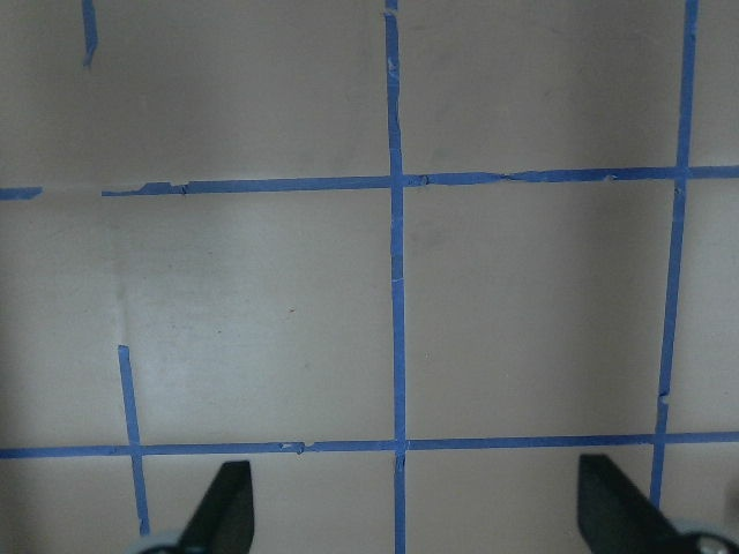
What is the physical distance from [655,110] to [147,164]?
16.72 inches

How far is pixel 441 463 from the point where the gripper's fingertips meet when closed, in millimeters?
360

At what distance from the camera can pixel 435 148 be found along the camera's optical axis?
0.445 m

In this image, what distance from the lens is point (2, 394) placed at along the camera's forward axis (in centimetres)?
48.8

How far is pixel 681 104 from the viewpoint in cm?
43.7

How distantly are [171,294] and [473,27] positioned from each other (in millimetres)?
340

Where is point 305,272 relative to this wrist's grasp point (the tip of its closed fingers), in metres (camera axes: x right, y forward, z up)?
(-0.072, 0.306, 0.061)

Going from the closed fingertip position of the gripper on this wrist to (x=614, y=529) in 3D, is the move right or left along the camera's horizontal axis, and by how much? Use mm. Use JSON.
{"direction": "right", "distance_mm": 45}

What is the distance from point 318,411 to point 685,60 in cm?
43.0

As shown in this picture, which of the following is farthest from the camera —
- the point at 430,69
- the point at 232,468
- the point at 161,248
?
the point at 161,248

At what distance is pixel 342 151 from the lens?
17.57 inches

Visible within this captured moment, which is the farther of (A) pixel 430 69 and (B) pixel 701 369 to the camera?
(B) pixel 701 369

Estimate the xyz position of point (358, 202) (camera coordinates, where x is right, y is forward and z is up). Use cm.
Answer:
(-1.5, 45.4, 6.0)

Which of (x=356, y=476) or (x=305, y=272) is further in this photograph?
(x=356, y=476)

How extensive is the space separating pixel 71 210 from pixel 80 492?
26.8 cm

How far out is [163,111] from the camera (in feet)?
1.449

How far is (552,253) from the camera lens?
1.510 ft

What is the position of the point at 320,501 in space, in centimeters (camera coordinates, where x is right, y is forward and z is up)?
(-5.3, 50.5, -21.6)

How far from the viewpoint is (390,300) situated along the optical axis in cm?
46.9

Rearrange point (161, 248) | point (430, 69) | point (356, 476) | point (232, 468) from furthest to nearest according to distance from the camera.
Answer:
1. point (356, 476)
2. point (161, 248)
3. point (430, 69)
4. point (232, 468)

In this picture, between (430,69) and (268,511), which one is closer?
(430,69)

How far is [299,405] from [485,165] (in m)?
0.269

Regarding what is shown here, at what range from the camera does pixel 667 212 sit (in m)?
0.453

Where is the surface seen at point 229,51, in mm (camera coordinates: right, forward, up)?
(-119, 433, 180)

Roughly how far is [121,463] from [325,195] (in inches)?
12.46

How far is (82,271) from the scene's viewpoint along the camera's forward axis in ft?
1.532

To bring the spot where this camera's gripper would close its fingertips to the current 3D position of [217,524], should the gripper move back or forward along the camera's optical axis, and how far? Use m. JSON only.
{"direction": "back", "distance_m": 0.046}
